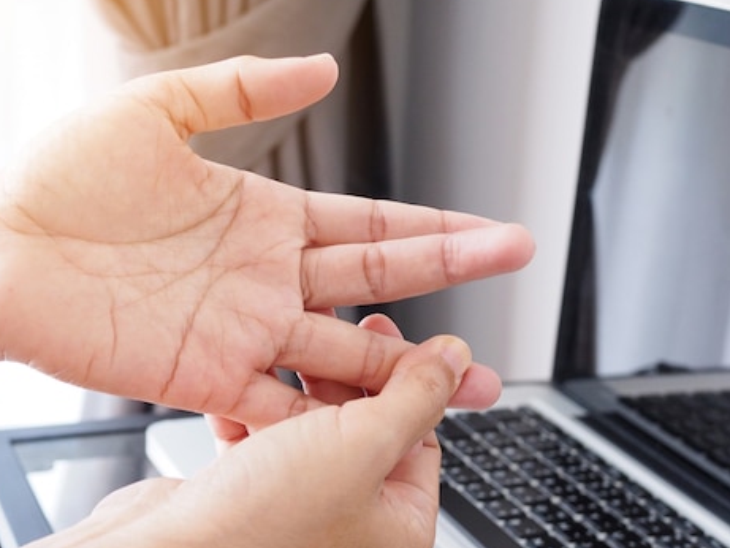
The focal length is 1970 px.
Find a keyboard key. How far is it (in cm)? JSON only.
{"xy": [494, 540], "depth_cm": 79.6}
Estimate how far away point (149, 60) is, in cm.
107.4
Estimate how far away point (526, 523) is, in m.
0.811
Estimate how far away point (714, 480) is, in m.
0.844
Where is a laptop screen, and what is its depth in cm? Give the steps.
Position in the image: (672, 195)
Opposite edges: (656, 369), (684, 5)
Size in the image = √((684 - 656)² + (369 - 5)²) = 365 px
Actual size ≈ 16.2 cm
Depth = focal length × actual size / size in the image = 1970 × 16.2 / 365 = 87.4 cm
